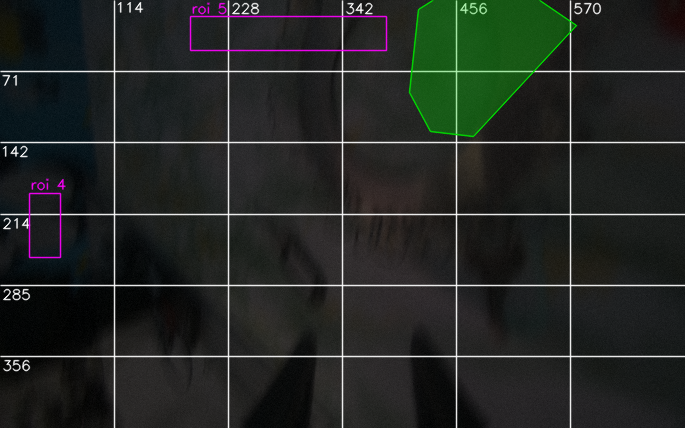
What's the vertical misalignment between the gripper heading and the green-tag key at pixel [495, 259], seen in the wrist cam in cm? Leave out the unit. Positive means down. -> -1.7
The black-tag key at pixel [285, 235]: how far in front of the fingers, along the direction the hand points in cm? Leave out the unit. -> 9.2
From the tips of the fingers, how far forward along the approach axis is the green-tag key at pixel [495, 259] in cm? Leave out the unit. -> 2.8
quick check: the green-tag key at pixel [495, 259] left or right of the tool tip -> right
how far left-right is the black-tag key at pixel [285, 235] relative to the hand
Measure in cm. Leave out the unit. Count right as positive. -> -5.6
